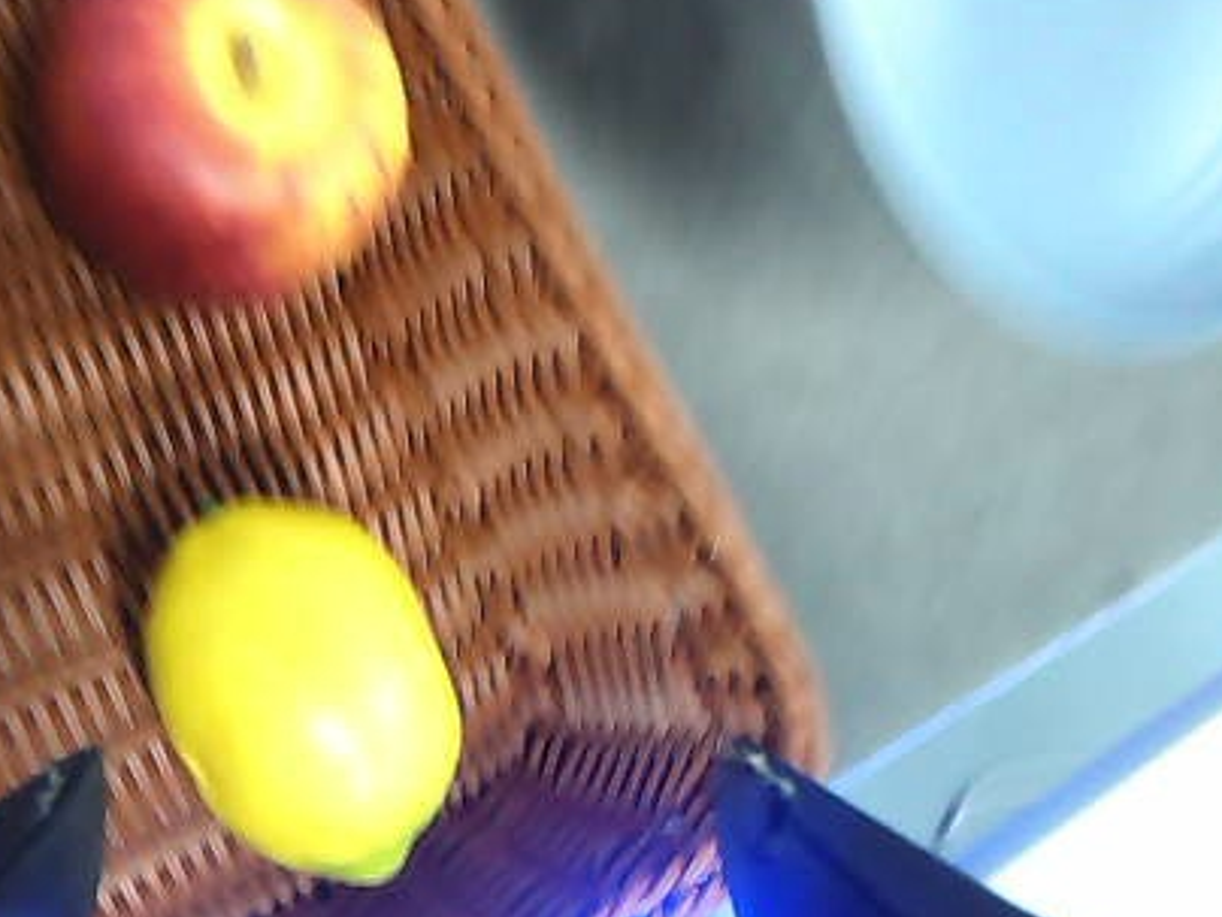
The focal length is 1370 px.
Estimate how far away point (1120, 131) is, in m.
0.367
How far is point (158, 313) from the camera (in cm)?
31.5
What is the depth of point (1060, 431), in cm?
41.2
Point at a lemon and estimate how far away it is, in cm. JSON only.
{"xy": [303, 691], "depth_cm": 25.8}
